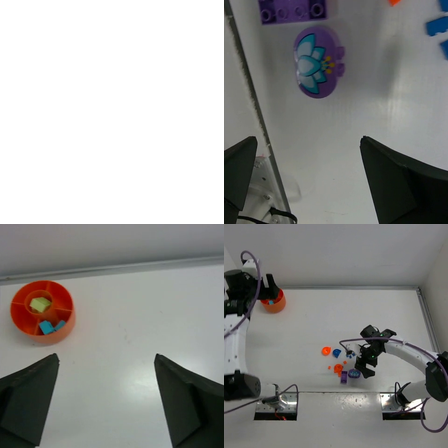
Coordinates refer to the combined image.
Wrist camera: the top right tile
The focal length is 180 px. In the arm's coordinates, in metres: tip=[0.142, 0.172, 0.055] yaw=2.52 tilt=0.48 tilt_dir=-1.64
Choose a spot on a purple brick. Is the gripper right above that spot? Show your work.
Purple brick: at (293, 11)
Spot straight below the gripper: (325, 106)
Error right in the picture ≈ -0.027 m
Error up in the picture ≈ 0.096 m
Picture right, in the arm's axes = (cos(yaw), sin(yaw)) = (cos(2.52), sin(2.52)) = (-0.813, 0.582)
Picture up, in the arm's axes = (-sin(yaw), cos(yaw)) = (-0.582, -0.813)
Move = error right · picture right + error up · picture up = -0.027 · (-0.813, 0.582) + 0.096 · (-0.582, -0.813) = (-0.034, -0.094) m
Target = tip + move = (0.142, 0.172) + (-0.034, -0.094) = (0.108, 0.078) m
Distance to move = √((-0.034)² + (-0.094)²) = 0.100 m
Lined up (within 0.02 m)? 0.100 ≥ 0.02, so no
